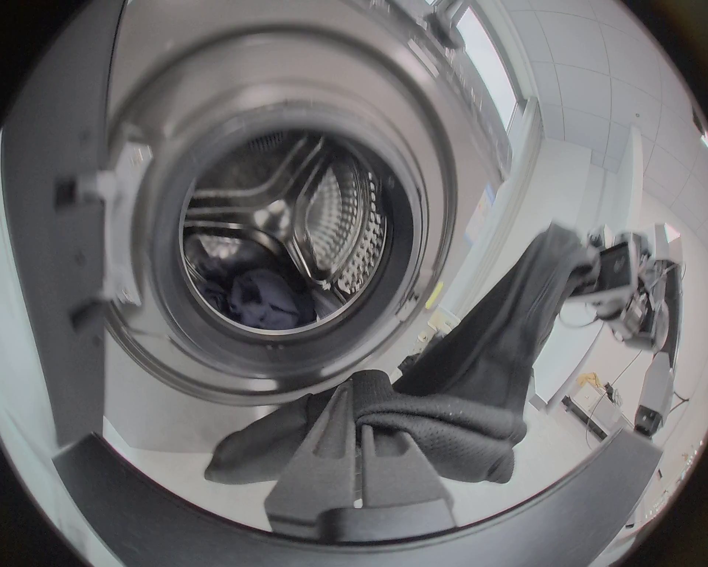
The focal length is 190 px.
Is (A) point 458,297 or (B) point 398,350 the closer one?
(B) point 398,350

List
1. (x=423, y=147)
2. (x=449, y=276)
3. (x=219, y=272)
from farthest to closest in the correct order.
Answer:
1. (x=219, y=272)
2. (x=449, y=276)
3. (x=423, y=147)

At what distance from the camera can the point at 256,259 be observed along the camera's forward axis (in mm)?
435

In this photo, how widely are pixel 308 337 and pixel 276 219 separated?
0.891 feet

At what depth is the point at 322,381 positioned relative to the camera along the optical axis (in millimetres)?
312

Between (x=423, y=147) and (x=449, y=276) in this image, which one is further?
(x=449, y=276)

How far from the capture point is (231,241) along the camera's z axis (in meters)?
0.39

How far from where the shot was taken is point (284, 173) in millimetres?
364

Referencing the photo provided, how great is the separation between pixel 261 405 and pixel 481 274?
2.13 meters

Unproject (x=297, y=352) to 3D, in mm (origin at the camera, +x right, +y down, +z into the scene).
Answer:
(-88, 108, 283)

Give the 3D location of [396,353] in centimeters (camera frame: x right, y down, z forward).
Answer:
(8.9, 14.7, 38.4)

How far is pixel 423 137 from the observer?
180 mm

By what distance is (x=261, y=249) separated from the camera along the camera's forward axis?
16.93 inches

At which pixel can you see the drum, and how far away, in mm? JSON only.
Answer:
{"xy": [274, 243], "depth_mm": 437}

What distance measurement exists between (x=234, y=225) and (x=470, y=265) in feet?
6.12

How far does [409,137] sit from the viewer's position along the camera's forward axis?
176 millimetres

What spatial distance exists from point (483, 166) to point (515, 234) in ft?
7.66

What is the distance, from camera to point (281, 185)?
371mm
